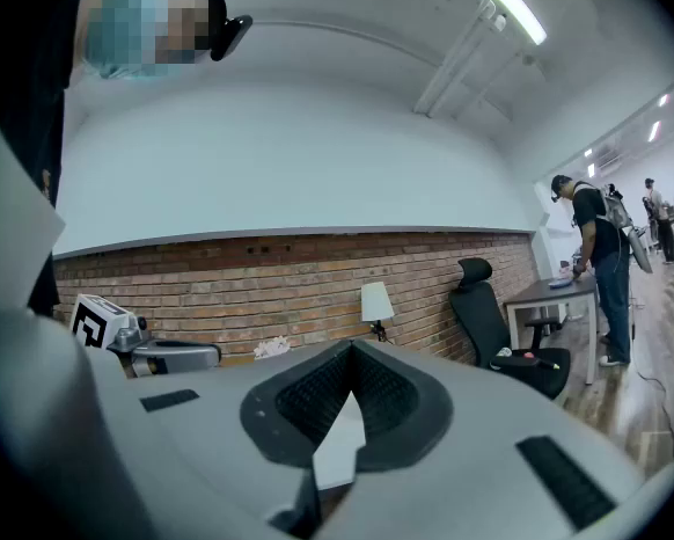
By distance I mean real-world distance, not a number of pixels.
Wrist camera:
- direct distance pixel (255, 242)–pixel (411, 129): 163 cm
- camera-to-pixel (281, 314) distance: 85 cm
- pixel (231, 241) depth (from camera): 86 cm
